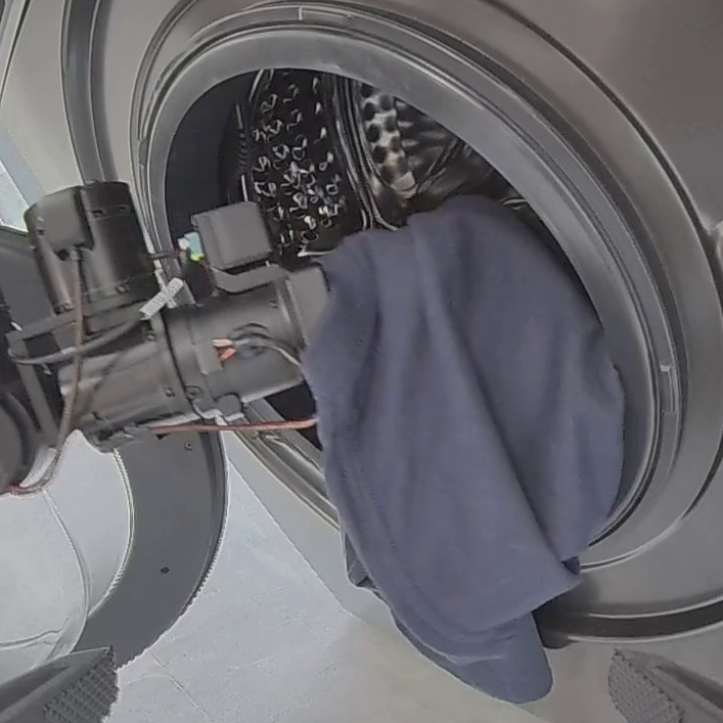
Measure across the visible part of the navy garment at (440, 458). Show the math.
Physical span ≈ 11.2 cm
Edges: (326, 481), (621, 424)
Span in pixels = √((621 - 326)² + (481 - 424)²) = 300 px
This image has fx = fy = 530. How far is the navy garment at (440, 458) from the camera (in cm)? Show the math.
Depth = focal length · physical span / span in pixels = 530 · 11.2 / 300 = 19.8 cm
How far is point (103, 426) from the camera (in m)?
0.243
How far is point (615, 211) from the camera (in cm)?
13.4
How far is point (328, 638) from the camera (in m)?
0.686
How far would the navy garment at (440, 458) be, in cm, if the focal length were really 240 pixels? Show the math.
Depth = focal length · physical span / span in pixels = 240 · 11.2 / 300 = 9.0 cm
